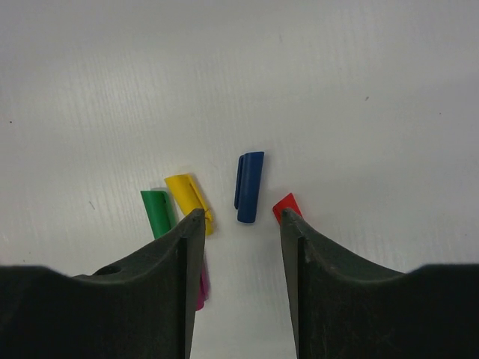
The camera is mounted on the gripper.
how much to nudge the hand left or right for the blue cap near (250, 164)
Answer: 5 mm right.
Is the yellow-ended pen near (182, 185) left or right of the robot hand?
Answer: Left.
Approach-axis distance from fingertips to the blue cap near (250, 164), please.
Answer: About 32 mm.
